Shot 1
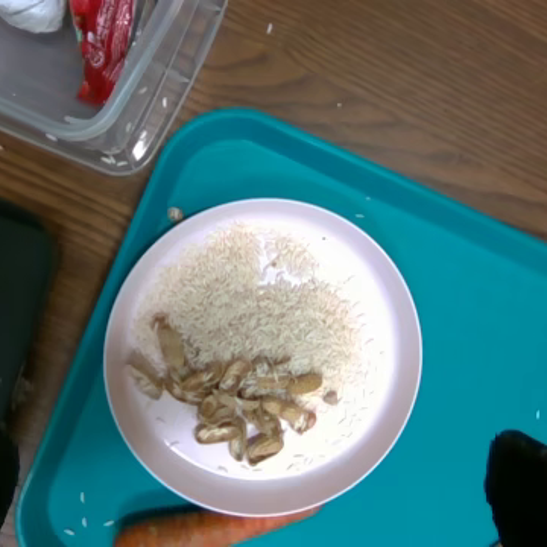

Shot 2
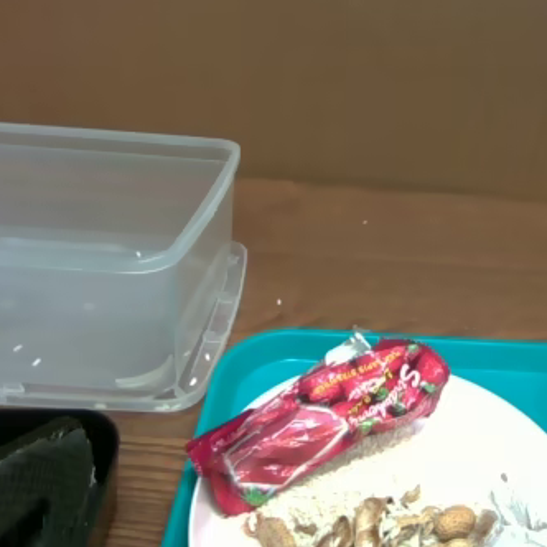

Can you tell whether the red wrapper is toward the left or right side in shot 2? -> Right
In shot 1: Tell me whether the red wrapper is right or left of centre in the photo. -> Left
